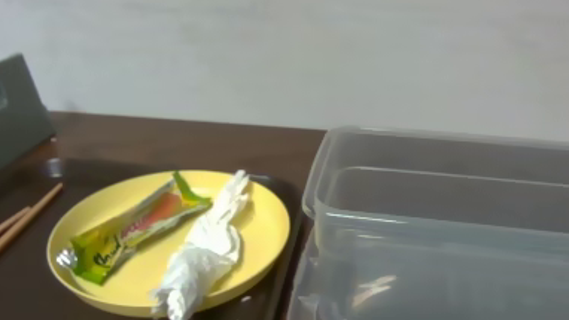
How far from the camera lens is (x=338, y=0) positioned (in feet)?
1.794

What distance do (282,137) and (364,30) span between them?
15.7 cm

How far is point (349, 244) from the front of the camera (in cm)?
26.9

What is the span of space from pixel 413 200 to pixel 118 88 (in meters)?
0.429

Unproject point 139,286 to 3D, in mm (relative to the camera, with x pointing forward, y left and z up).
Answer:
(351, 104, -92)

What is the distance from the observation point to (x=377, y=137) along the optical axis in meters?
0.358

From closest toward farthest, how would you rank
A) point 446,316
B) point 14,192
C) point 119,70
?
1. point 446,316
2. point 14,192
3. point 119,70

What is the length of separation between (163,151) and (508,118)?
40.6 centimetres

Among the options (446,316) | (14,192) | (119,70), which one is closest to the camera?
(446,316)

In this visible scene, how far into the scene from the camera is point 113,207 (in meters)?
0.436

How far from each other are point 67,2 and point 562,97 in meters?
0.591

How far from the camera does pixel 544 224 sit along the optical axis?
0.362m

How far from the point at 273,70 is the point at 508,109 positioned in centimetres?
28.3

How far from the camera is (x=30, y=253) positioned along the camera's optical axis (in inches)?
15.43

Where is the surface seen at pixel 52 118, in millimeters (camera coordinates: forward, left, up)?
(655, 299, 53)

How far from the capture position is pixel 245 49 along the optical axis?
590mm

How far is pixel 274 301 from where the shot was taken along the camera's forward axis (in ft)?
1.106

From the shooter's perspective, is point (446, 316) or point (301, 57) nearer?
point (446, 316)

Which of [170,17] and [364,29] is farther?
[170,17]

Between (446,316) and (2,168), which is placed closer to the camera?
(446,316)

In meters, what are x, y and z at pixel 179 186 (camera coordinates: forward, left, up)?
(0.449, 0.095, -0.025)

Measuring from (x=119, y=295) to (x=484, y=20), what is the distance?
0.454 m

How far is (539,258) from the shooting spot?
348 millimetres
